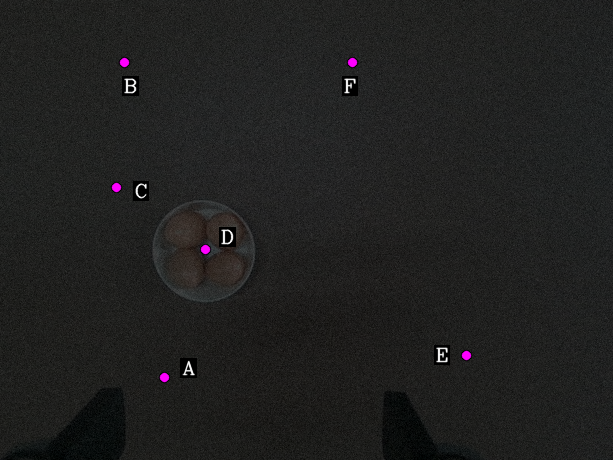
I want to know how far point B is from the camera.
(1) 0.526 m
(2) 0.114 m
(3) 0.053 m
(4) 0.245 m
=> 1
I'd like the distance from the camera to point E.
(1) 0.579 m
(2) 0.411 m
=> 1
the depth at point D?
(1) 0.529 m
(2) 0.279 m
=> 1
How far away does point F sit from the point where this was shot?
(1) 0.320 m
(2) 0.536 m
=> 2
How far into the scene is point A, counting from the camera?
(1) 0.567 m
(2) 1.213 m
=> 1
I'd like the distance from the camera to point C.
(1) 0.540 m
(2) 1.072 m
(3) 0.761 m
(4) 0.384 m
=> 1
